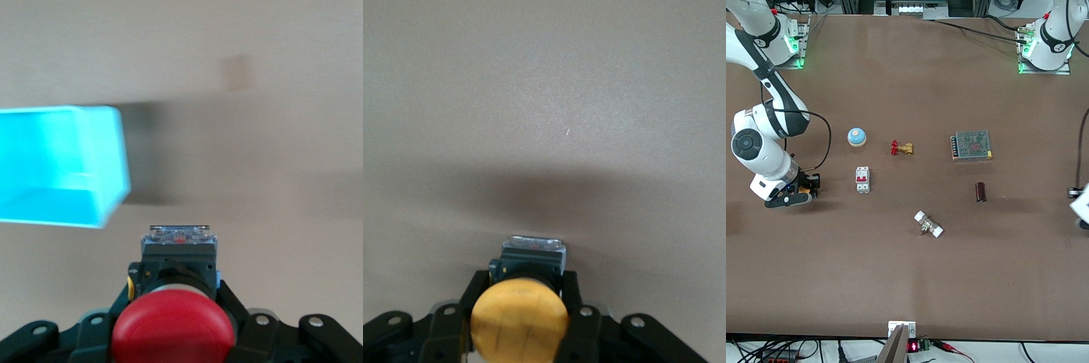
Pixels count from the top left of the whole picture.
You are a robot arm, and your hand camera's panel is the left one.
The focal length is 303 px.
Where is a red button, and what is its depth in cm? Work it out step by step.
Pixel: (173, 328)
Opposite edges: (114, 325), (232, 325)
Apparent size = 232 - 114 = 118 px
Real size ≈ 3.7 cm
Distance from the camera = focal length · real size / apparent size = 303 · 3.7 / 118 = 9.5 cm
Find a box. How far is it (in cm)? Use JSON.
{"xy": [40, 164], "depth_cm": 35.4}
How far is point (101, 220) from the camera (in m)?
0.28
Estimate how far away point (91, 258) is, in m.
0.38
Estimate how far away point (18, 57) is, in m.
0.32
